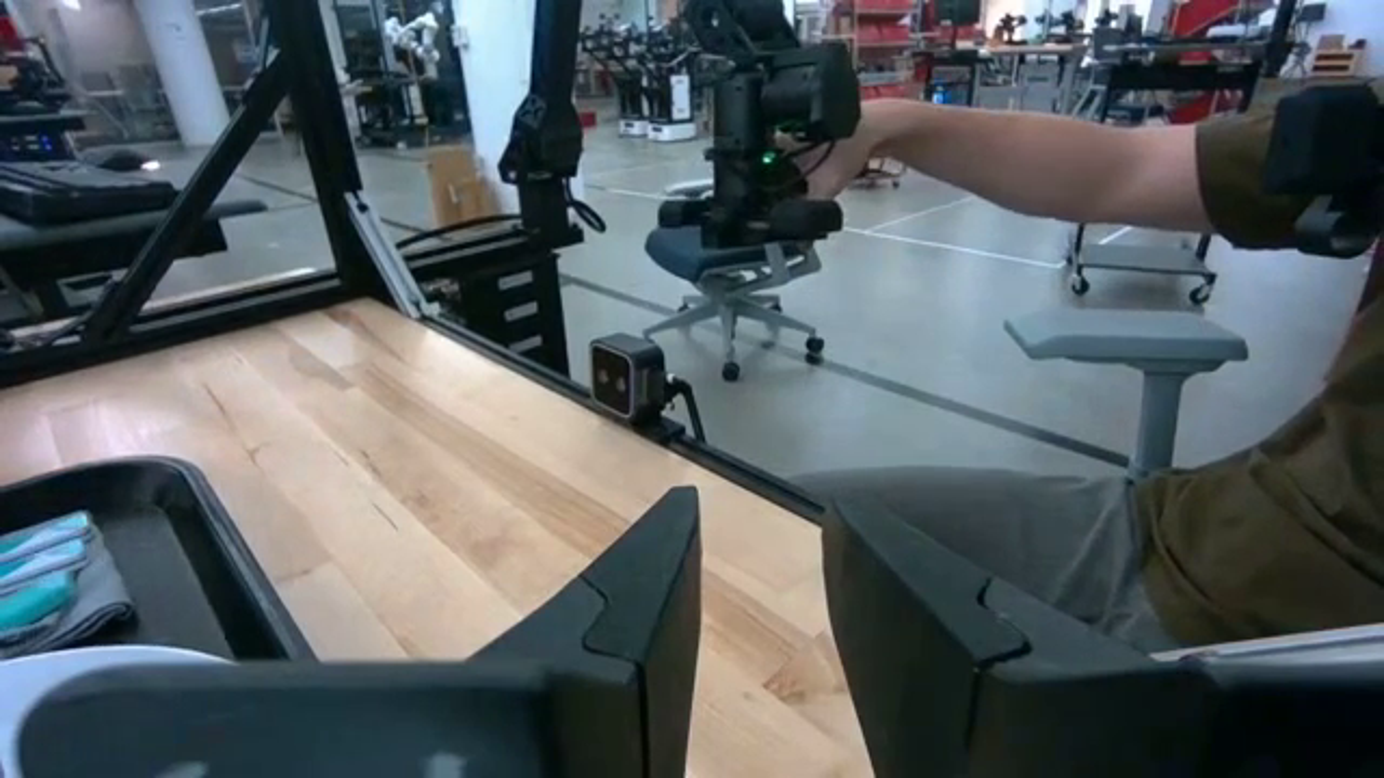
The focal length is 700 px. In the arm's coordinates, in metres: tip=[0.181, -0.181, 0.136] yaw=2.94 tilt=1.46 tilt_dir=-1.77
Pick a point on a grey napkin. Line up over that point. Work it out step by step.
Grey napkin: at (98, 606)
Where the gripper would land: below the image
Offset right in the image ≈ -0.277 m
Offset up in the image ≈ 0.141 m
Image right, in the arm's axes = (cos(yaw), sin(yaw)) = (cos(2.94), sin(2.94)) = (-0.980, 0.200)
Image up, in the arm's axes = (-sin(yaw), cos(yaw)) = (-0.200, -0.980)
Move = offset right · image right + offset up · image up = -0.277 · (-0.980, 0.200) + 0.141 · (-0.200, -0.980) = (0.243, -0.194) m
Target = tip + move = (0.181, -0.181) + (0.243, -0.194) = (0.424, -0.375) m
Length of the move = √(0.243² + (-0.194)²) = 0.311 m
Lined up to begin with (within 0.02 m)? 0.311 ≥ 0.02, so no
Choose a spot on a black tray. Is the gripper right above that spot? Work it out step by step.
Black tray: at (208, 606)
Where the gripper would land: below the image
Offset right in the image ≈ -0.237 m
Offset up in the image ≈ 0.151 m
Image right, in the arm's axes = (cos(yaw), sin(yaw)) = (cos(2.94), sin(2.94)) = (-0.980, 0.200)
Image up, in the arm's axes = (-sin(yaw), cos(yaw)) = (-0.200, -0.980)
Move = offset right · image right + offset up · image up = -0.237 · (-0.980, 0.200) + 0.151 · (-0.200, -0.980) = (0.202, -0.195) m
Target = tip + move = (0.181, -0.181) + (0.202, -0.195) = (0.383, -0.376) m
Length of the move = √(0.202² + (-0.195)²) = 0.281 m
Lined up (within 0.02 m)? 0.281 ≥ 0.02, so no
